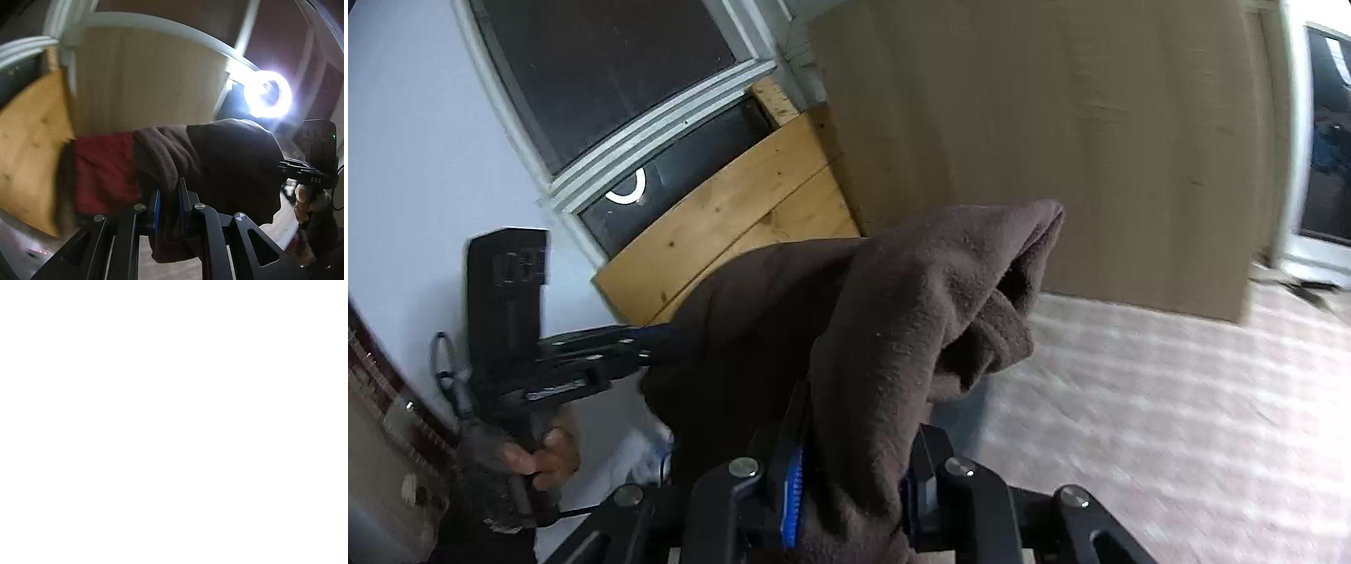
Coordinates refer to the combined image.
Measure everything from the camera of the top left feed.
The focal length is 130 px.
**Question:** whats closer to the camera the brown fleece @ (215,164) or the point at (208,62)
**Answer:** The brown fleece @ (215,164)

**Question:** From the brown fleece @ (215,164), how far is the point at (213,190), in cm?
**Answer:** 2.9cm

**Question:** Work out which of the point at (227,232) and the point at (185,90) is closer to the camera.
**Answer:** The point at (227,232)

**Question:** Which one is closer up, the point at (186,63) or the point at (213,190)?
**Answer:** The point at (213,190)

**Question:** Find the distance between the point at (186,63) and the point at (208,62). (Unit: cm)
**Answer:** 9.2cm

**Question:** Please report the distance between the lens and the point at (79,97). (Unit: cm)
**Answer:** 37.3cm

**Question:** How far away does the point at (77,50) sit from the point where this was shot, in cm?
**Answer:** 27.6cm

